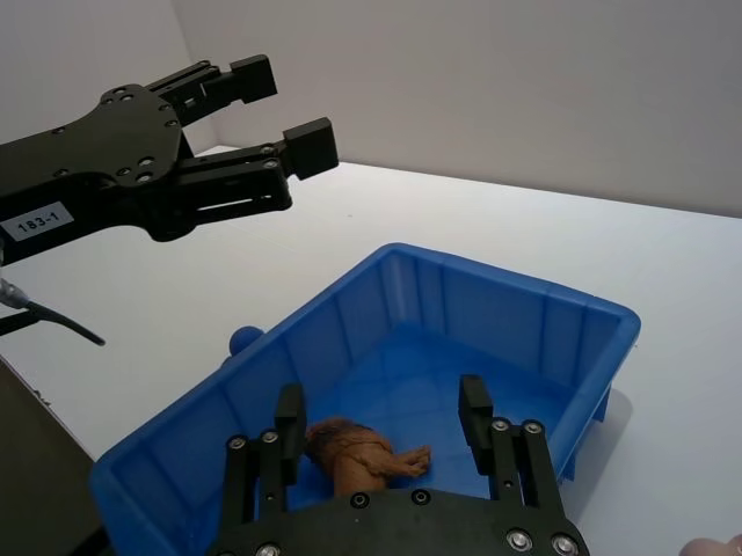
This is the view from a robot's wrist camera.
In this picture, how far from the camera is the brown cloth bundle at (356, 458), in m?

0.237 m

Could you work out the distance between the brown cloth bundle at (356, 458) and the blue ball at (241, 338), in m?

0.132 m

